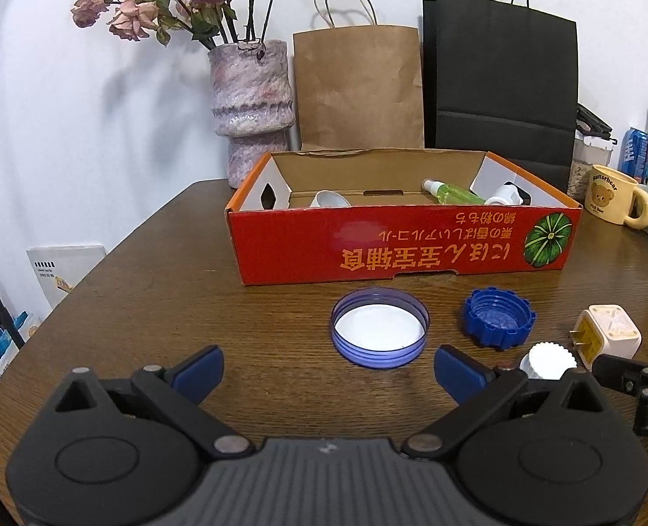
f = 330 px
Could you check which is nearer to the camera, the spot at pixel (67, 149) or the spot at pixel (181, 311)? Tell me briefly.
Closer: the spot at pixel (181, 311)
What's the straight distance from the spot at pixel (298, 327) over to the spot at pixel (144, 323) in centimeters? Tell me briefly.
Straight line: 13cm.
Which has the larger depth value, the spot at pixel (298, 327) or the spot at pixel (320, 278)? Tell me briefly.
The spot at pixel (320, 278) is further.
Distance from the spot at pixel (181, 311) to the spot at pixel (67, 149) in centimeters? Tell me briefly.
Roughly 71cm in a straight line.
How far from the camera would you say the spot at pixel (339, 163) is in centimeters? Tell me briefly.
About 45cm.
